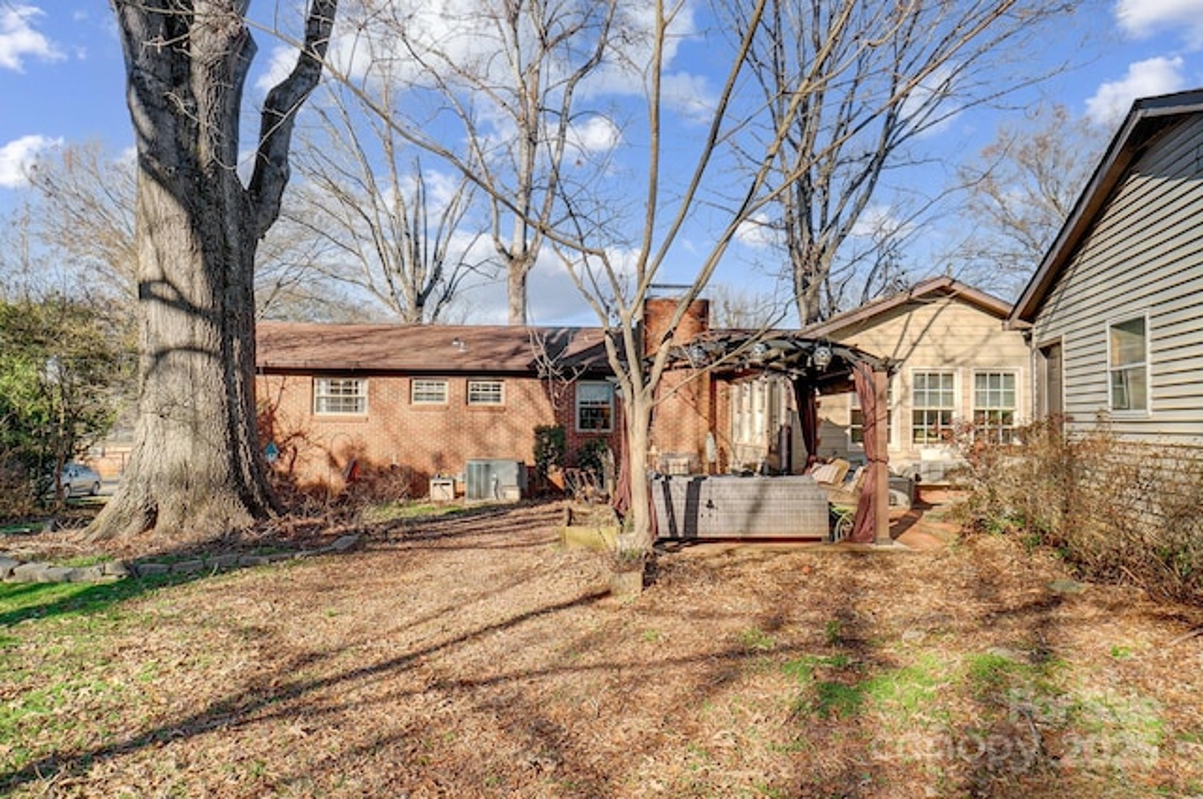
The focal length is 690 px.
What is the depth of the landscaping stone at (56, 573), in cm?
697.3
